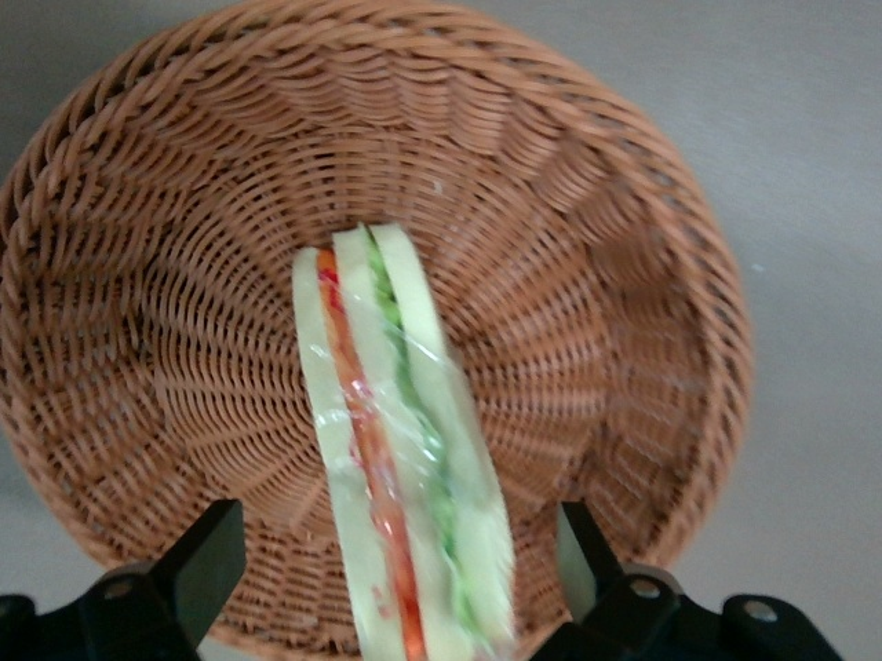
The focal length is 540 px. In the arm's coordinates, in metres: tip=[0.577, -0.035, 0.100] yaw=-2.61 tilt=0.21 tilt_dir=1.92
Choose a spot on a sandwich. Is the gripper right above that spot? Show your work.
Sandwich: pixel (421, 519)
Where the gripper would land: (405, 508)
Gap right in the image: about 0.005 m
Gap up in the image: about -0.002 m
Image right, in the arm's axes = (cos(yaw), sin(yaw)) = (cos(-2.61), sin(-2.61)) = (-0.862, -0.507)
Image up, in the arm's axes = (-sin(yaw), cos(yaw)) = (0.507, -0.862)
Move = gap right * image right + gap up * image up = 0.005 * (-0.862, -0.507) + (-0.002) * (0.507, -0.862) = (-0.005, -0.001) m
New position = tip + move = (0.577, -0.035) + (-0.005, -0.001) = (0.572, -0.036) m
Length of the move = sqrt((-0.005)^2 + (-0.001)^2) = 0.005 m
Lined up (within 0.02 m)? 0.005 < 0.02, so yes
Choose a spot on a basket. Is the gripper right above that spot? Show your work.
Basket: pixel (265, 127)
Where the gripper would land: (405, 508)
Gap right in the image: about -0.057 m
Gap up in the image: about 0.110 m
Image right, in the arm's axes = (cos(yaw), sin(yaw)) = (cos(-2.61), sin(-2.61)) = (-0.862, -0.507)
Image up, in the arm's axes = (-sin(yaw), cos(yaw)) = (0.507, -0.862)
Move = gap right * image right + gap up * image up = -0.057 * (-0.862, -0.507) + 0.110 * (0.507, -0.862) = (0.105, -0.066) m
New position = tip + move = (0.577, -0.035) + (0.105, -0.066) = (0.682, -0.101) m
Length of the move = sqrt(0.105^2 + (-0.066)^2) = 0.124 m
Lined up (within 0.02 m)? 0.124 >= 0.02, so no
